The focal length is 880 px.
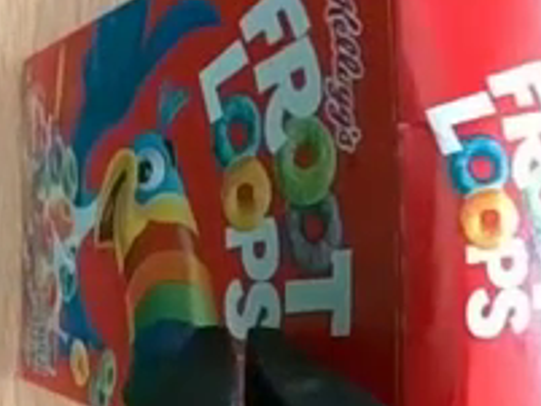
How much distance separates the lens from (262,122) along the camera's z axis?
0.360 ft

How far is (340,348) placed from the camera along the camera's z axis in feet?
0.321

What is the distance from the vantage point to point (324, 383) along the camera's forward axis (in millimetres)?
89

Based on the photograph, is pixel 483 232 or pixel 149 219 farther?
pixel 149 219

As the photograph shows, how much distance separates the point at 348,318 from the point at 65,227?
3.09 inches

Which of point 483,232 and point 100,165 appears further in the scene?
point 100,165

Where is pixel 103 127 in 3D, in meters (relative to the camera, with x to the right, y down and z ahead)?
(-0.028, -0.013, 0.147)

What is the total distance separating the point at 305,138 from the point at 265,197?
0.035 ft

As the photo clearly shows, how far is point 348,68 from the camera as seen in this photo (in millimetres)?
97

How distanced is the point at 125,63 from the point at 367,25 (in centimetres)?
5.7

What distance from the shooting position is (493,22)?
96 millimetres

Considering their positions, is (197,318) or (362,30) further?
(197,318)

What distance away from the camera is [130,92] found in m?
0.139

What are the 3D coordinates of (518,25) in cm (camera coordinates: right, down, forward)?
(2.6, -1.9, 9.7)

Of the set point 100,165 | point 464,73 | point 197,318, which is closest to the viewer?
point 464,73

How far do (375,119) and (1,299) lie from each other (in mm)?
121

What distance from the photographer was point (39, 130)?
175mm

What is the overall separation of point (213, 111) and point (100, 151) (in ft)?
0.117

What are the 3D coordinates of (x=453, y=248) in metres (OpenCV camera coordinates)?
(0.018, 0.005, 0.093)

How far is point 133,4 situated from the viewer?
13.8 cm

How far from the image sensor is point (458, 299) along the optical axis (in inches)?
3.66

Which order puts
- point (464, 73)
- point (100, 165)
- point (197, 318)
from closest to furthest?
point (464, 73) → point (197, 318) → point (100, 165)
